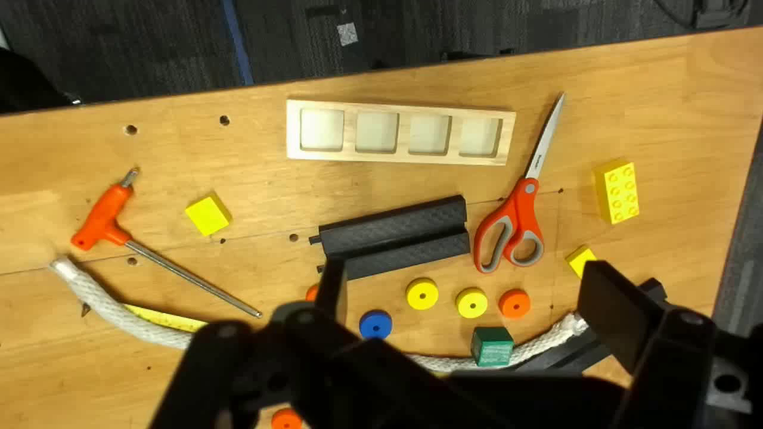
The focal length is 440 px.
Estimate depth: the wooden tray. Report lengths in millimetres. 417
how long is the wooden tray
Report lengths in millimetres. 215
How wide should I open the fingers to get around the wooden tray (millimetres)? 53
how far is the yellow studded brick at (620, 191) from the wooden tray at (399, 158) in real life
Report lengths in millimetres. 242
